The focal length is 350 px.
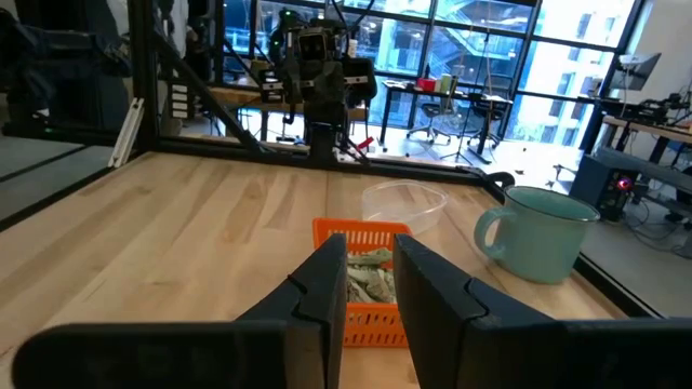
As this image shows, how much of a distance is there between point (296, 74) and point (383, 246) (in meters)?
0.32

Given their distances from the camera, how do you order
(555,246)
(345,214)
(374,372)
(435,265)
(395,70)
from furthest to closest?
(395,70)
(345,214)
(555,246)
(374,372)
(435,265)

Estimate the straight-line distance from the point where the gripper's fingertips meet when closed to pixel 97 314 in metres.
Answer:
0.30

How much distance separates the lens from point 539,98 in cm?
432.1

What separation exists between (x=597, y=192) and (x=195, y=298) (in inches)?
145.21

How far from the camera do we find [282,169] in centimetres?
73.2

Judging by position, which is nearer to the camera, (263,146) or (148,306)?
(148,306)

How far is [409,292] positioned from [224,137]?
794 millimetres

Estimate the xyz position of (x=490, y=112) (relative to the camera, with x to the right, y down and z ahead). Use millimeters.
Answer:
(1794, -971, 4295)

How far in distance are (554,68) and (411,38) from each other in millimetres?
1779

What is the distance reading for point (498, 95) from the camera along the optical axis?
168.76 inches

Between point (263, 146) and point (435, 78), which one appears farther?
point (435, 78)

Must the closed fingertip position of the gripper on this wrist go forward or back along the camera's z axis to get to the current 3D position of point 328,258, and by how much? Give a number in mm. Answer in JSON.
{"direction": "back", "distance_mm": 23}

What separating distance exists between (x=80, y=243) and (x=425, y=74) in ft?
14.11

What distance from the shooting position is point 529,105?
14.280ft

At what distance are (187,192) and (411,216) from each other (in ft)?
1.16

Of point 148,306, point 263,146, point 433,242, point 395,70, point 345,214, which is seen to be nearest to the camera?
point 148,306

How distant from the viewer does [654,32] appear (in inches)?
146.75

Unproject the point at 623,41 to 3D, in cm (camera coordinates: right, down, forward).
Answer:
(327.1, -176.1, 407.2)

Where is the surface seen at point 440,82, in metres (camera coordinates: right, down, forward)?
(1.138, -1.286, 4.127)

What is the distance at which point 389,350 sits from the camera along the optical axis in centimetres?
30.7

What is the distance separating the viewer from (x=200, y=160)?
718 millimetres

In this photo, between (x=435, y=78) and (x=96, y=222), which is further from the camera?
(x=435, y=78)

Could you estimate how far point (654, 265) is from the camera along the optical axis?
95.82 inches

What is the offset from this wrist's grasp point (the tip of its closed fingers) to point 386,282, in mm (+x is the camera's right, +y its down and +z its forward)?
(32, 72, 243)

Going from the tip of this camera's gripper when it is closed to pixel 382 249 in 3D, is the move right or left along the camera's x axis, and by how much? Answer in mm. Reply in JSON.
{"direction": "right", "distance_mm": 33}

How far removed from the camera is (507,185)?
2.508ft
